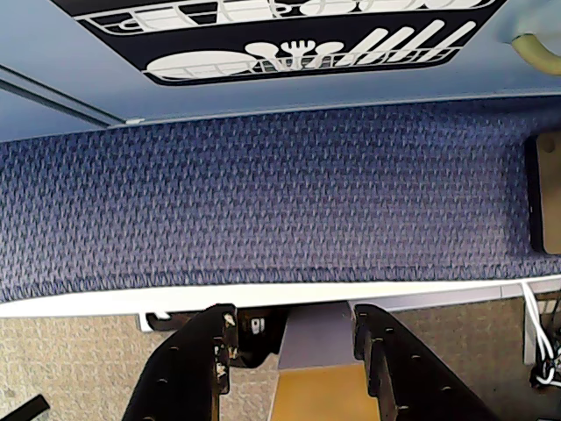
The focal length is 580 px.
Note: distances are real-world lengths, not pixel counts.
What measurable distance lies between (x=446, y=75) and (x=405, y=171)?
0.08m

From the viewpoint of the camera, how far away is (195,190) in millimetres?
339

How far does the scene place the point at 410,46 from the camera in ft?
0.72

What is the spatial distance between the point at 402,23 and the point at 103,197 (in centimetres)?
21.9

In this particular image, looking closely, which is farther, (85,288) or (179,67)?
(85,288)

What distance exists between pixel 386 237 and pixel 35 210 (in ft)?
0.70

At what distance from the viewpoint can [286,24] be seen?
7.17 inches

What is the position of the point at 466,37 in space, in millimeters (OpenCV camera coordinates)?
(63, -64, 212)

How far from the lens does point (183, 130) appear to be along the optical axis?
33.4cm

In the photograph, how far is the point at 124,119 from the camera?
303 mm

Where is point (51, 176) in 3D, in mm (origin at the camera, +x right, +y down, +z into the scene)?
(-150, -19, 337)

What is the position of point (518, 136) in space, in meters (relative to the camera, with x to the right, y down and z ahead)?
(0.131, -0.043, 0.337)

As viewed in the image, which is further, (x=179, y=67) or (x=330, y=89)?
(x=330, y=89)

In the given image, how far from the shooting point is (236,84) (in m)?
0.25

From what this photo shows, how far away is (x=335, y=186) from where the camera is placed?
341mm

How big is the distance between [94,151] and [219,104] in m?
0.09

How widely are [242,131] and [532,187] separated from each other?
0.581ft

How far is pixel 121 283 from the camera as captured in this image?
1.117 feet

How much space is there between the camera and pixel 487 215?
344mm

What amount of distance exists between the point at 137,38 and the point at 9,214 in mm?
210
